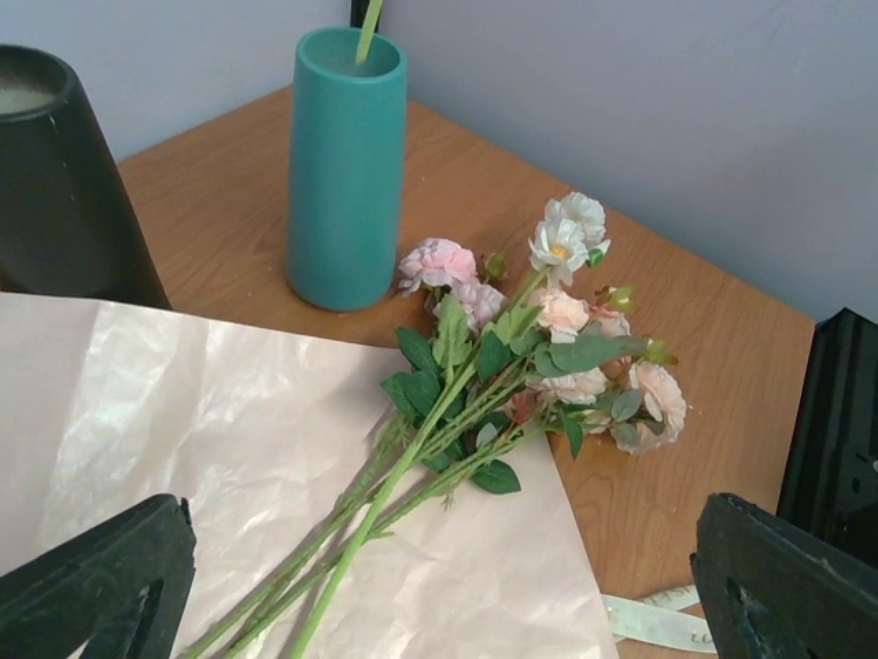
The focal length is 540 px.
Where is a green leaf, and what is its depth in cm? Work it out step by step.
Pixel: (495, 477)
Edges: (472, 477), (516, 477)
Span in the image = 516 − 472 = 44 px
Physical span ≈ 3.5 cm
Distance from the camera = focal length × physical span / span in the image = 540 × 3.5 / 44 = 43.0 cm
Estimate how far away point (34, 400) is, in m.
0.311
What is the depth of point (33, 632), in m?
0.060
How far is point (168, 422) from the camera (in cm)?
35.2
